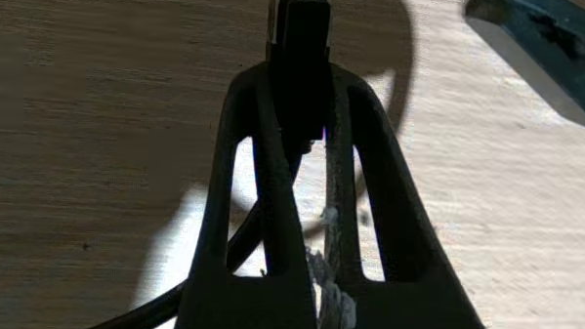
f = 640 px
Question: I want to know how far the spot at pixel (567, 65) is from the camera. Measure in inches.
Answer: 7 inches

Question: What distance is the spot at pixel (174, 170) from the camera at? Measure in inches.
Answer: 7 inches

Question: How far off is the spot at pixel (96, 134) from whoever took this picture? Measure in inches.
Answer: 7 inches

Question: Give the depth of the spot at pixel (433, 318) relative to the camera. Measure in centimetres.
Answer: 8 centimetres

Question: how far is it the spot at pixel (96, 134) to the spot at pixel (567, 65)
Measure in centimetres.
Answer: 13 centimetres

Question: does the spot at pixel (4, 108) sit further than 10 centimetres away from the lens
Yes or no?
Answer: yes

